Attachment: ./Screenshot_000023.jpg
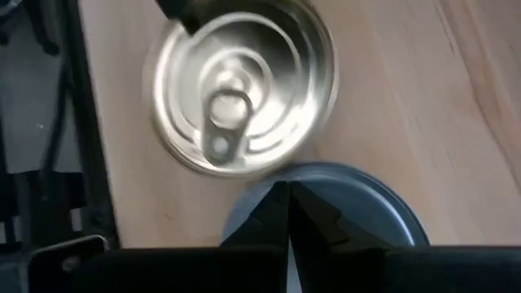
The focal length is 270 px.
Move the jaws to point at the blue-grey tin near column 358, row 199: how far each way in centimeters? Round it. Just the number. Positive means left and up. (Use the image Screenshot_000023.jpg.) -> [-3, 0]
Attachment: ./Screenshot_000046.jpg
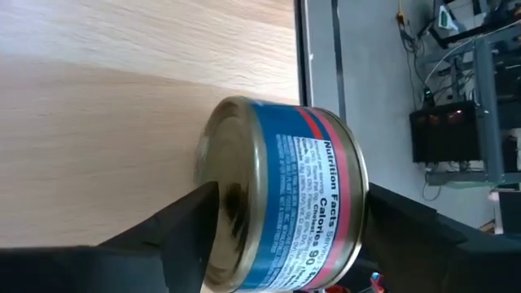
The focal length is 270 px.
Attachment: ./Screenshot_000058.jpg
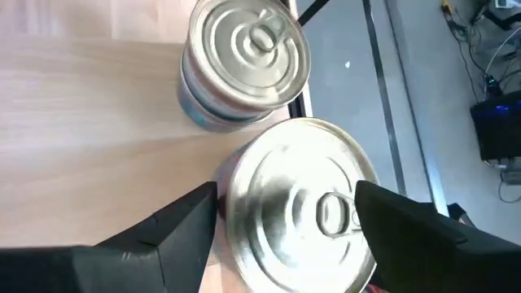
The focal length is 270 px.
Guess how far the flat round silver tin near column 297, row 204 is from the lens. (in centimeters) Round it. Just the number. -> 13
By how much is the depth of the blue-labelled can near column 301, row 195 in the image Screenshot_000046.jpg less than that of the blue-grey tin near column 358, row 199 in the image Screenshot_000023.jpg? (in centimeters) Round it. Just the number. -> 2
